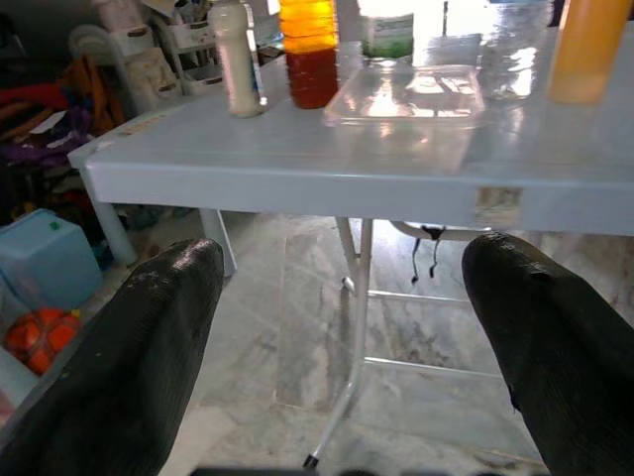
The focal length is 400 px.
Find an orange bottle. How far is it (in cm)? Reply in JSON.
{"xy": [309, 27], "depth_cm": 45.0}
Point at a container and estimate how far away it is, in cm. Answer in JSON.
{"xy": [592, 24], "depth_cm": 39.3}
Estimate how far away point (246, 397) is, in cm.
102.9
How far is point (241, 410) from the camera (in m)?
1.002
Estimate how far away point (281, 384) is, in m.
1.048
